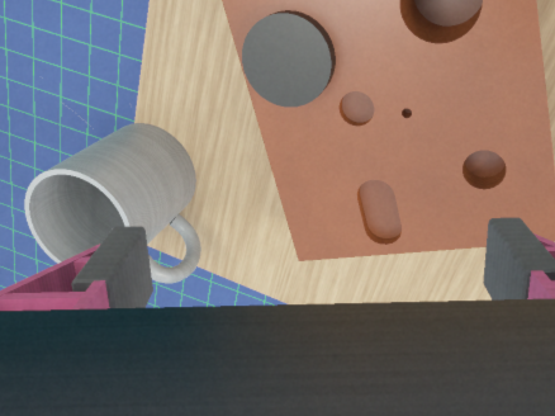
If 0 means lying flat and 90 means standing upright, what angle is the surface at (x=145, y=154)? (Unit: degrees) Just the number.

89

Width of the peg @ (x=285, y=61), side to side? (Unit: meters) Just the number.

0.047

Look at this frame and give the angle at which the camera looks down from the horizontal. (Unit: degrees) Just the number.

57

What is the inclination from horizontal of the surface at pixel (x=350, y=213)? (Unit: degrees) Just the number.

0

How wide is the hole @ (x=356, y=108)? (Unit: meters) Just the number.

0.018

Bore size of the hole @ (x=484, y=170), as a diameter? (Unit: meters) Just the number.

0.021

